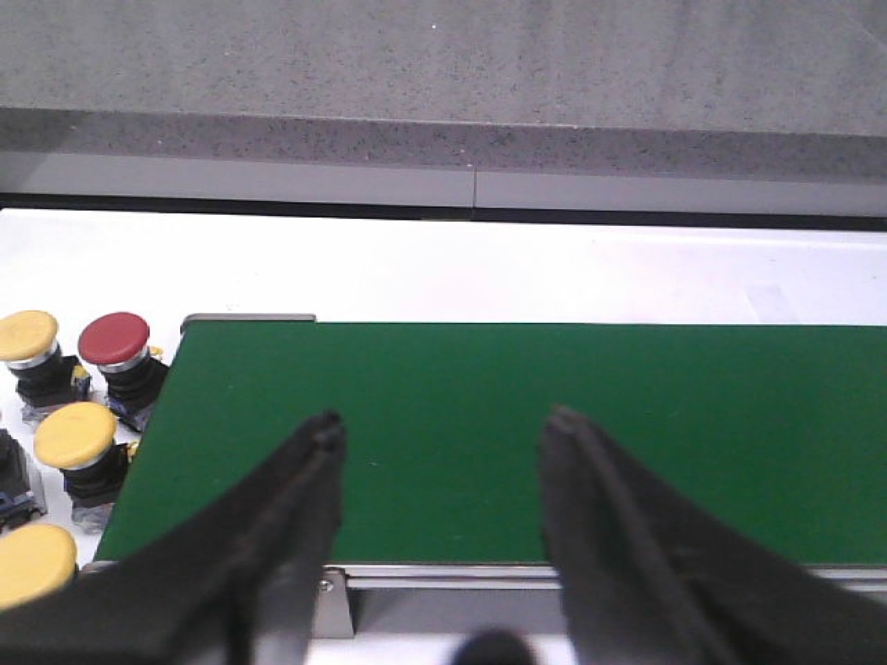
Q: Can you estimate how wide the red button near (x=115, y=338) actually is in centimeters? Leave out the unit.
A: 3.7
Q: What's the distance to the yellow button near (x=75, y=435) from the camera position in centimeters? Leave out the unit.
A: 33.9
